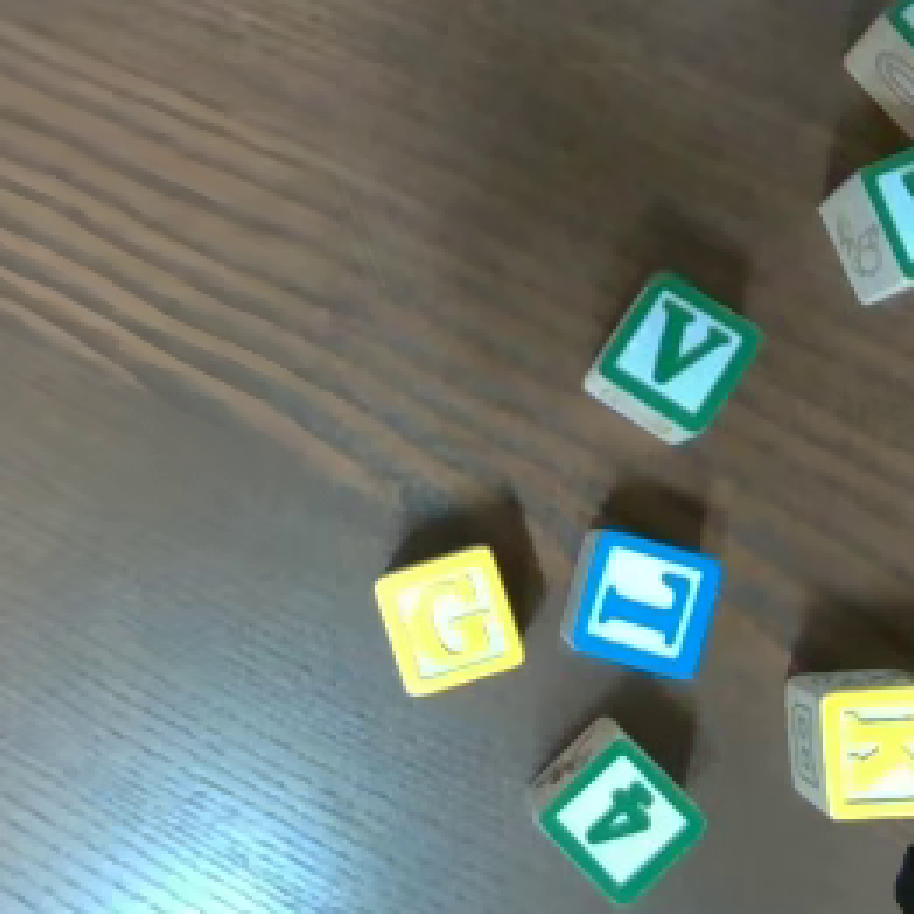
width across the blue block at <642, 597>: 0.03 m.
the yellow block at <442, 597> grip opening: 0.03 m.
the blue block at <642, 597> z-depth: 0.27 m.
